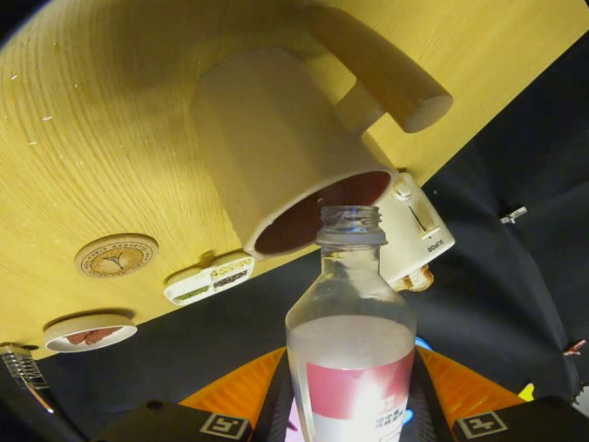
Q1. Any coaster in view? (yes/no)
A1. Yes

Q2. How much distance separates the camera from the surface at x=331, y=102 in centimetres?
A2. 12.0cm

Q3. depth from camera for the surface at x=217, y=226
(in centimetres)
A3. 33.5cm

Q4. Locate a bottle with one point.
A4. x=350, y=358

